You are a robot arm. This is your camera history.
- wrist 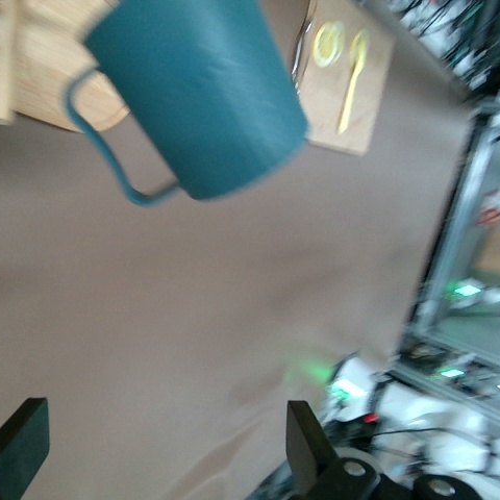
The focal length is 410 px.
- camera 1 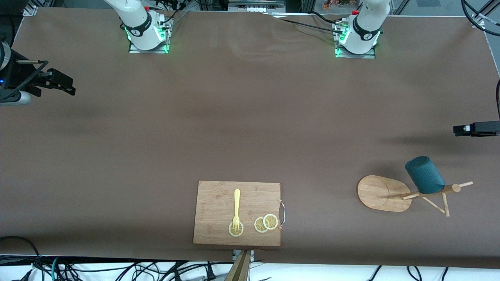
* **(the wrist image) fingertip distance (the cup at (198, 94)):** 5.2 in
